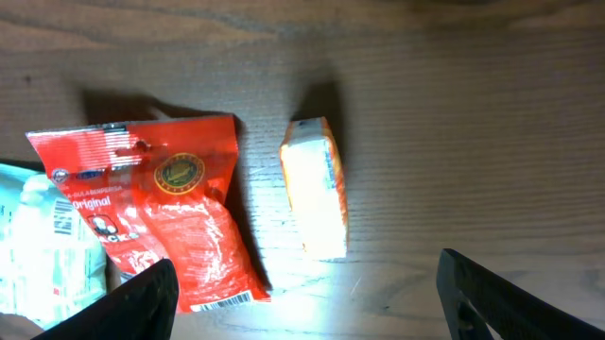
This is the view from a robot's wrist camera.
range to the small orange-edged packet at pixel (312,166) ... 15.8 centimeters
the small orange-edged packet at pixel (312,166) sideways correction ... right: 0.6 centimeters
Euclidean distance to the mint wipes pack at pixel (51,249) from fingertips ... 20.9 centimeters
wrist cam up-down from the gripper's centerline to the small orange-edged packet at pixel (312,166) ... up: 0.6 centimeters
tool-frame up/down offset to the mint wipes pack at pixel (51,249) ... down: 6.8 centimeters
